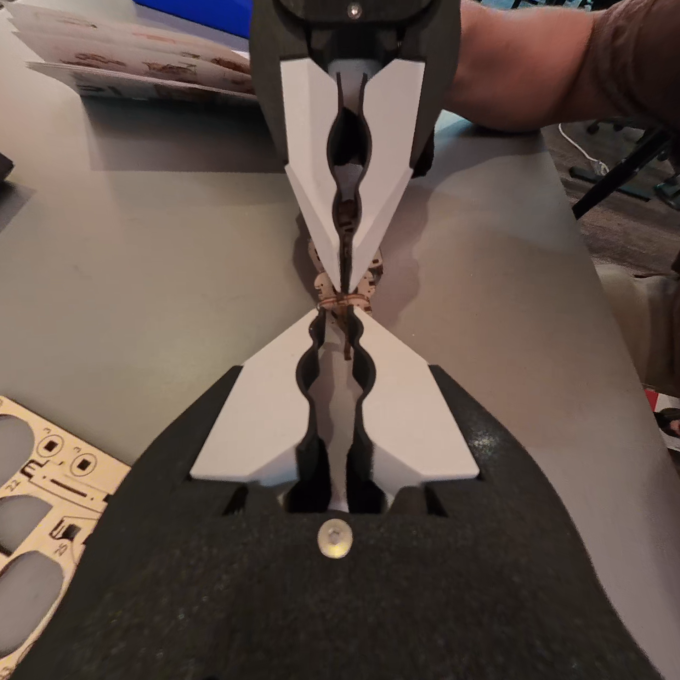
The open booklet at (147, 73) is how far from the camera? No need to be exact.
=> 19 cm
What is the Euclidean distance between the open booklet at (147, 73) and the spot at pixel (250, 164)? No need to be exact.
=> 8 cm
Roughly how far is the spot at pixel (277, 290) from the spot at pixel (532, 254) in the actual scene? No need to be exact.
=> 24 cm
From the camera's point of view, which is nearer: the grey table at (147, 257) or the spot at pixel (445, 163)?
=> The grey table at (147, 257)
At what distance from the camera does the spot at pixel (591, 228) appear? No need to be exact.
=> 153 cm
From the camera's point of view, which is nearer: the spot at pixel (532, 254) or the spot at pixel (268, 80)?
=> The spot at pixel (268, 80)
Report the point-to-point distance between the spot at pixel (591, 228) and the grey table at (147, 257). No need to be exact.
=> 207 cm
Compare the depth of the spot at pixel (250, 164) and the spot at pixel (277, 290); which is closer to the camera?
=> The spot at pixel (277, 290)
